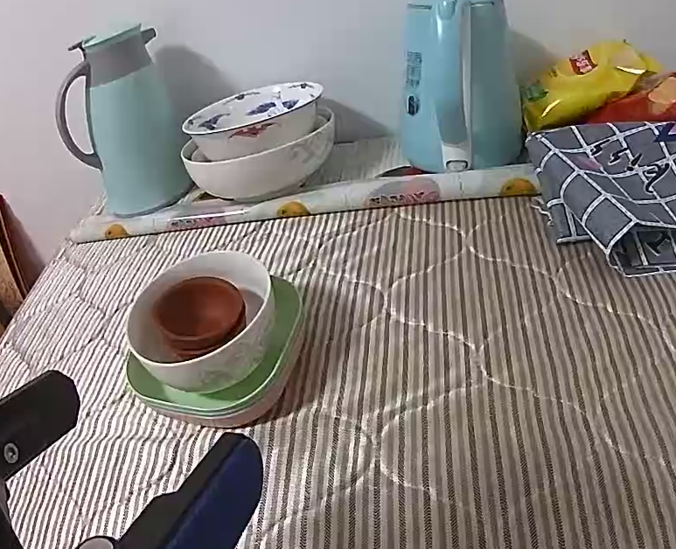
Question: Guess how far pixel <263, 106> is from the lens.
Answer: 28.0 inches

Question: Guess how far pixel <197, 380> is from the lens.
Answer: 14.4 inches

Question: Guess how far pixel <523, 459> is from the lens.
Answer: 12.5 inches

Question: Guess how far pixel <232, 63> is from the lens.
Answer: 27.8 inches

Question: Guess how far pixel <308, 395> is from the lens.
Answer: 16.0 inches

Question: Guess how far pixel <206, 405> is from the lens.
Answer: 14.8 inches

